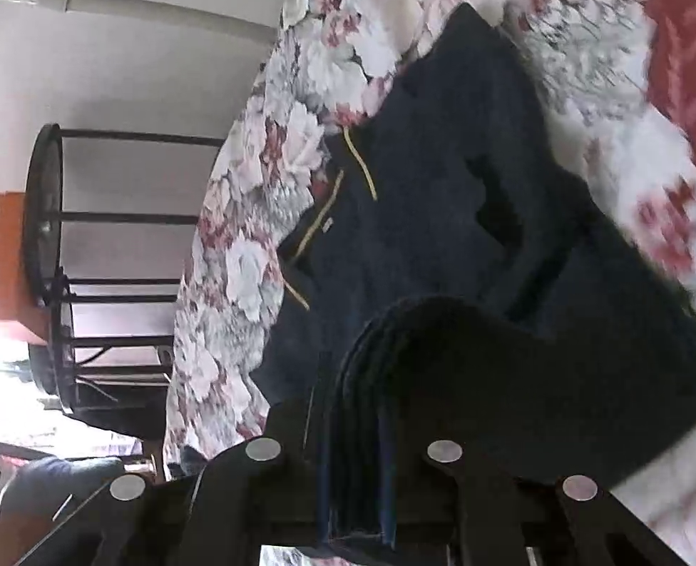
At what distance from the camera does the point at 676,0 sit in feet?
0.343

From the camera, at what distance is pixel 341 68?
0.994ft

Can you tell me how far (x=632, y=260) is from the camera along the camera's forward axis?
0.140m

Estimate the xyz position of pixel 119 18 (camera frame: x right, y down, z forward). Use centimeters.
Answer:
(-43.3, -48.3, 62.8)

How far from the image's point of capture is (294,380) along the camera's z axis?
400 mm

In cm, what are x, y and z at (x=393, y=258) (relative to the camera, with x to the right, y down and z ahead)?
(2.9, -1.5, 27.8)

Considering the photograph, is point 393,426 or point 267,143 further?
point 267,143

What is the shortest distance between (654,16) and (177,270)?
1276 millimetres

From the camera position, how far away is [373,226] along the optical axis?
298 millimetres

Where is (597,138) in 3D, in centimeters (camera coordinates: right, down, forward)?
(10.3, -5.8, 15.3)

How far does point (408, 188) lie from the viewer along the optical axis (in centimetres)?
25.8

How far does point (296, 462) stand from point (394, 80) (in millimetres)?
254

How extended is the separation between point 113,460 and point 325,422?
42.09 inches

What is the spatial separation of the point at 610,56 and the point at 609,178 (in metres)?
0.053

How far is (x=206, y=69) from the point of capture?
0.794 m

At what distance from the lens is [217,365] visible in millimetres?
571

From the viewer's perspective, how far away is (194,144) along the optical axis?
0.928 meters

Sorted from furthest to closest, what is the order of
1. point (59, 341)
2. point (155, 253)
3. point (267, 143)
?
point (155, 253) → point (59, 341) → point (267, 143)

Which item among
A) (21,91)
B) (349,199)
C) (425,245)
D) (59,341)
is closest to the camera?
(425,245)

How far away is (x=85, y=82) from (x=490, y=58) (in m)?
0.854

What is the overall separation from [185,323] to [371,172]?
465 millimetres

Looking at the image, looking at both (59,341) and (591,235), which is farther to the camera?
(59,341)

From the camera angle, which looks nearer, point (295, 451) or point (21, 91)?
point (295, 451)
